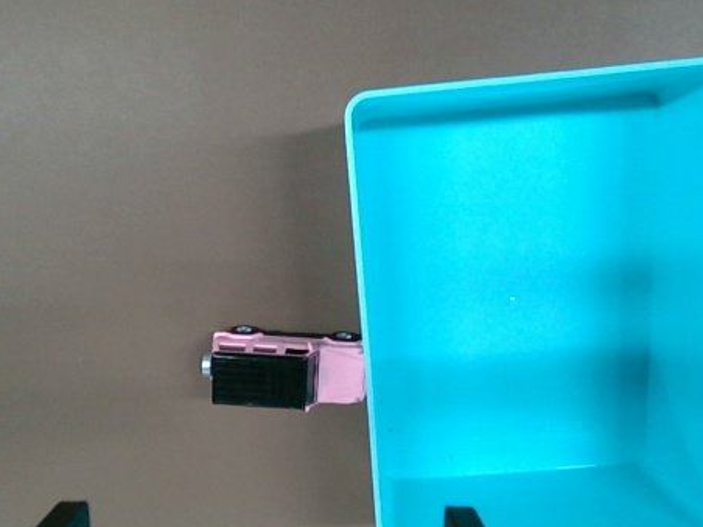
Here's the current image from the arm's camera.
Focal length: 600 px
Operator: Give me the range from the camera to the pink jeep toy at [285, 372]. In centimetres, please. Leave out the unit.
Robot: 41.8
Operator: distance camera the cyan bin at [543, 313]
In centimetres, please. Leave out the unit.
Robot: 44.0
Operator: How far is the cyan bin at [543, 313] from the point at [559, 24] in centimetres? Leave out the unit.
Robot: 19.3
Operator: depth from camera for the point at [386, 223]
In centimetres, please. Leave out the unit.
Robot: 42.0
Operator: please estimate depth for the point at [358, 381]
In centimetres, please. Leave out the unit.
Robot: 42.7
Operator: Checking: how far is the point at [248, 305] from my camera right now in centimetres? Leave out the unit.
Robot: 42.5
